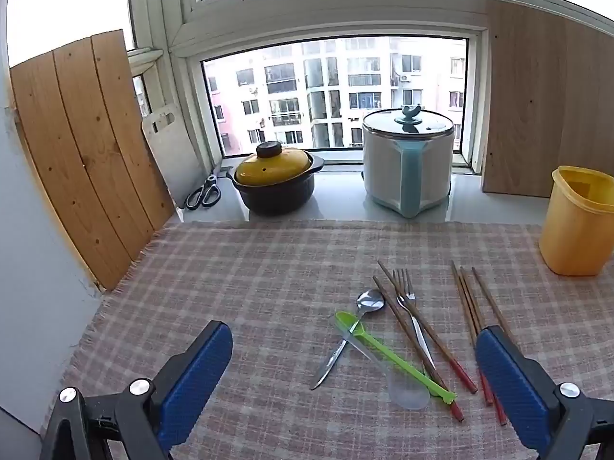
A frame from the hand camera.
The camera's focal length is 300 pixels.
Q1. Hey, how would you shift the white pot @ (407, 159) so it ends up where the metal spoon @ (369, 301) is? Use the camera's left/right, up/down and forward/back. (Unit: cm) Use signs: + is right and down and forward.
A1. (-6.0, +20.0, -5.1)

Q2. Is the measured width of the white pot @ (407, 159) above 30 cm?
A2. No

